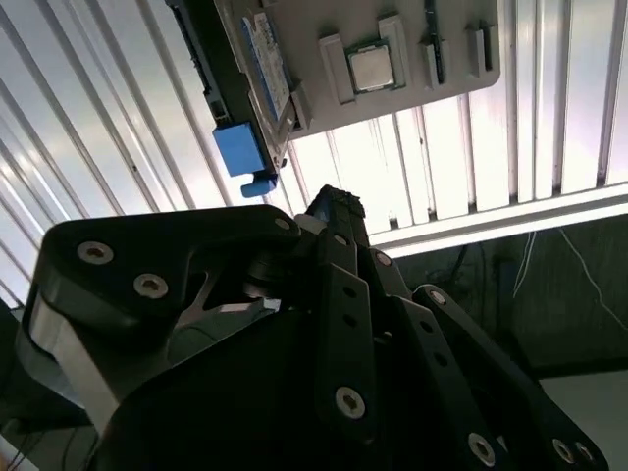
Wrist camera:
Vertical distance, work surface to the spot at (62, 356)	30.9 cm
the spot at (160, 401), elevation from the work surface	32.1 cm
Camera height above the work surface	35.6 cm
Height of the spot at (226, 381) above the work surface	31.4 cm
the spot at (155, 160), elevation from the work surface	0.0 cm
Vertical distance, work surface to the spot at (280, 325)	29.6 cm
